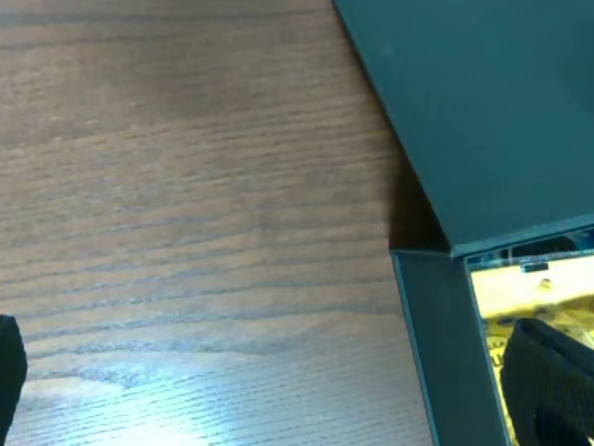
Question: Measure the sideways offset of the lid @ (572,106) from the jaws.
Answer: Right: 6.3 inches

Question: Report the distance the lid @ (572,106) lies ahead of the fingertips along the gripper's heading.
Answer: Around 6.9 inches

